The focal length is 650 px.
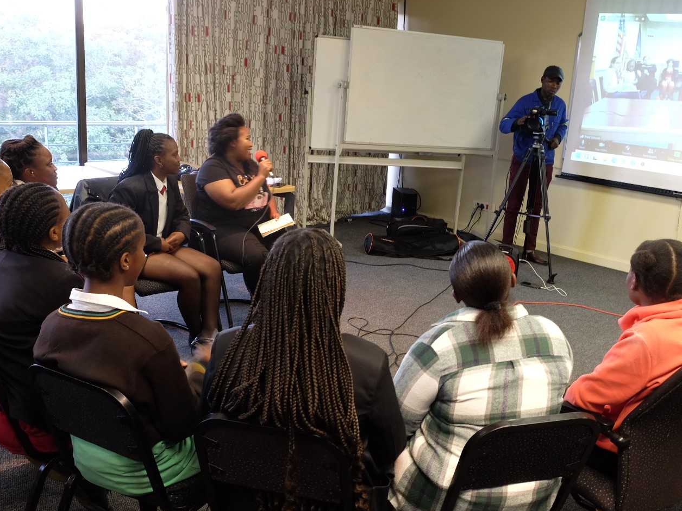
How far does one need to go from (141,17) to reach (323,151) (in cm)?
167

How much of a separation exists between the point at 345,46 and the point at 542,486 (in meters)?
3.94

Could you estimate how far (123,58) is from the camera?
4.64m

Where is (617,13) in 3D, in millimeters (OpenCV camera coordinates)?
(1998, -1751, 4609)

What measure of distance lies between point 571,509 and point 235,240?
1927 millimetres

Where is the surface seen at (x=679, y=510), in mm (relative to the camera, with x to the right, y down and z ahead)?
(1115, 841, 2067)

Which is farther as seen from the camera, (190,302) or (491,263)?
(190,302)

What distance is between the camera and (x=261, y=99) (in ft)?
16.8

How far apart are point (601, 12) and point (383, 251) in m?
2.38

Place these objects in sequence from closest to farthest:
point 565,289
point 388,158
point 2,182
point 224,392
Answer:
point 224,392
point 2,182
point 565,289
point 388,158

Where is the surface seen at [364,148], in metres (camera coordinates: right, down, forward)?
(0.18, -0.81, 4.92)

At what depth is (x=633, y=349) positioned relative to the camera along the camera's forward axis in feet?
5.14

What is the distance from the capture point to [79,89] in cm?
442

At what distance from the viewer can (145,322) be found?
1.42 meters

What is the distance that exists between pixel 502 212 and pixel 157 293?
11.3 ft

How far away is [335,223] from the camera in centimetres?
581

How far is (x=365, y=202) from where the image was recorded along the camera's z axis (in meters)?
6.18

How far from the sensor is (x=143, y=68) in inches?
187

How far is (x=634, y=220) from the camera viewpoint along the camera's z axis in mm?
4752

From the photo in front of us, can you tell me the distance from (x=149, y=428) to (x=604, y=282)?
3.87 m

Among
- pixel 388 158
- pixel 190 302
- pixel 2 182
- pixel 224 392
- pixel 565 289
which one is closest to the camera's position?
pixel 224 392

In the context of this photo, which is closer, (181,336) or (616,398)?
(616,398)
